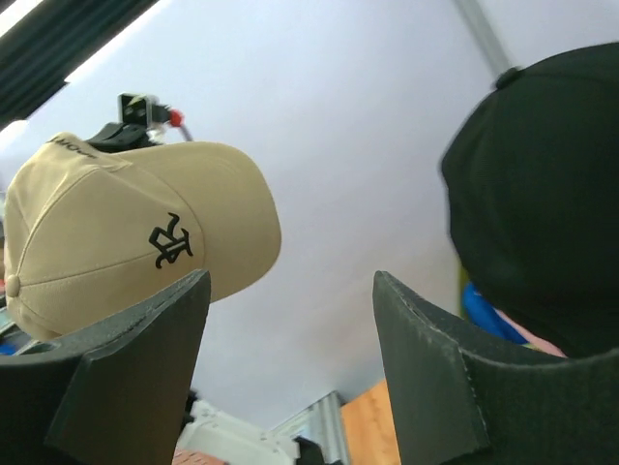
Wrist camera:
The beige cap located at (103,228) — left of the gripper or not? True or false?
True.
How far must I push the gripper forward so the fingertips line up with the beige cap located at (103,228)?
12.0 centimeters.
